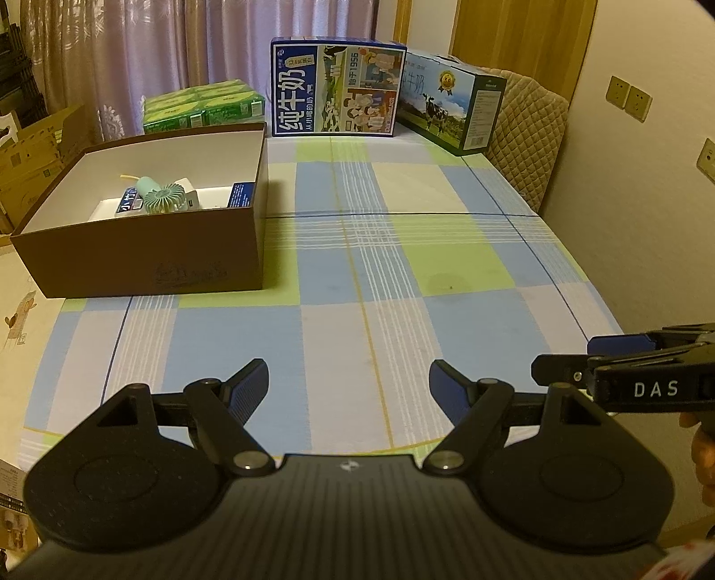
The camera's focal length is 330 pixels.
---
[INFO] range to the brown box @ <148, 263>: 330 mm.
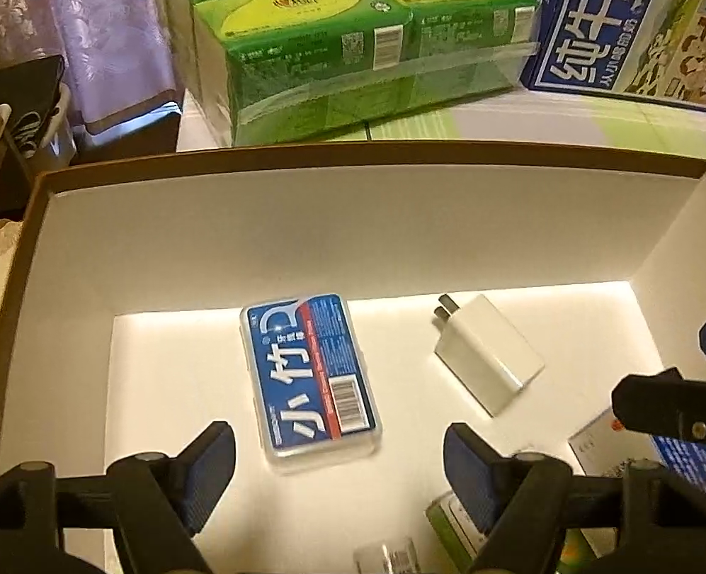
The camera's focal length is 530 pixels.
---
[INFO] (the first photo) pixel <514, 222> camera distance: 545 mm.
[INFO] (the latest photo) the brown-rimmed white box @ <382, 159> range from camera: 221 mm.
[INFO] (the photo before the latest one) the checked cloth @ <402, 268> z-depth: 440 mm.
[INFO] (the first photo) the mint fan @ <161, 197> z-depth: 401 mm.
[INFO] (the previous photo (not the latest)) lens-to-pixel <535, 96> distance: 772 mm.
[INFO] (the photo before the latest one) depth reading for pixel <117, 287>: 347 mm.
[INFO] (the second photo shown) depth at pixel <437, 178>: 233 mm.
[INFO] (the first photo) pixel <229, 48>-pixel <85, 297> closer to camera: Pixel <85, 297>.
